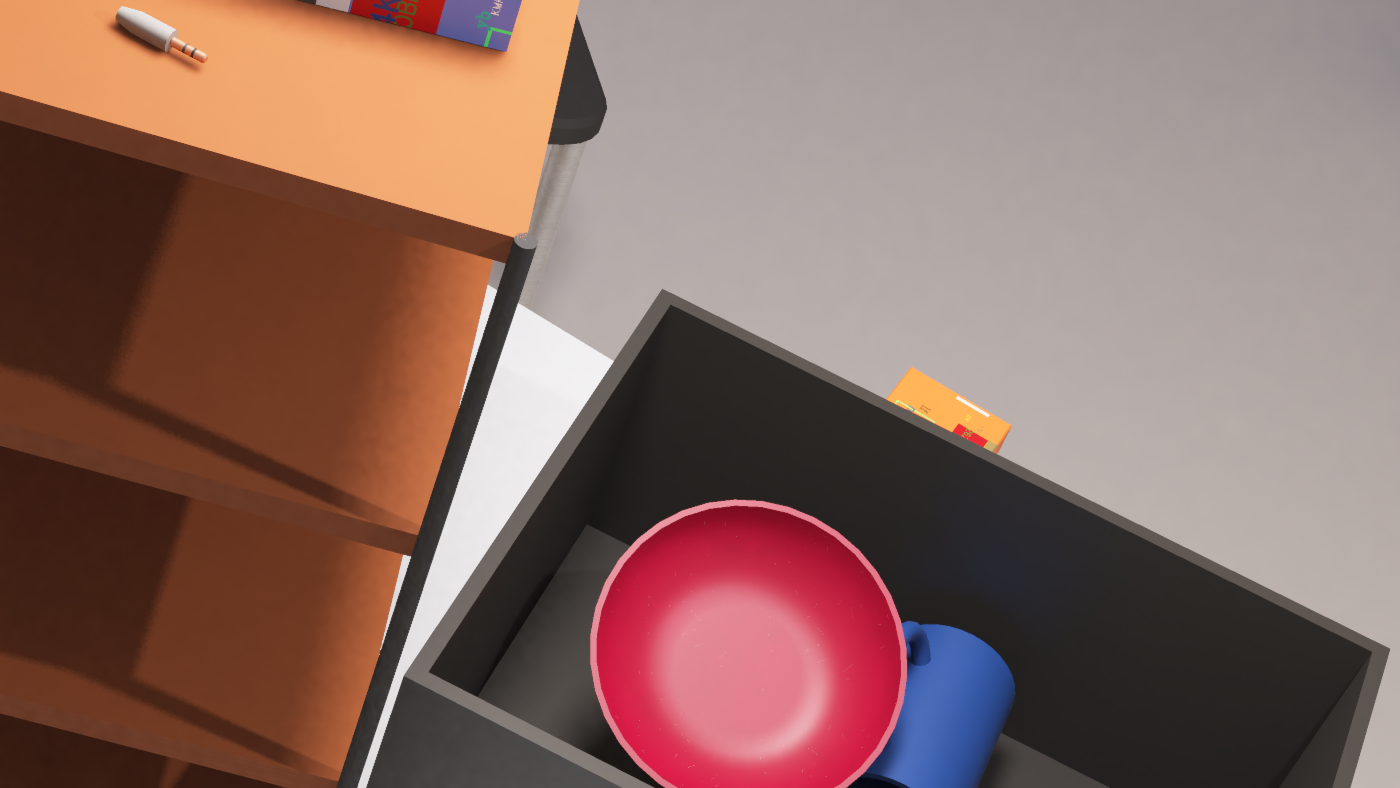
So how far is the plug at (156, 32) from the mug at (944, 712)? In feet, please. approx. 2.0 feet
Which is nearer in depth, the plug at (156, 32) or the bowl at (748, 651)? the plug
Estimate the camera's range to the mug at (944, 712). In feet, please. approx. 4.8 feet
From this vantage point, how far off is the point at (1033, 335)? In feet, please. approx. 10.6 feet
What's the camera depth reading for the point at (840, 153)? In feet, please. approx. 11.0 feet
Estimate the distance that separates the bowl at (748, 651) and the point at (493, 192). In feet, please. approx. 1.5 feet
Which is closest to the camera between the point at (493, 192) and the point at (784, 170)? the point at (493, 192)
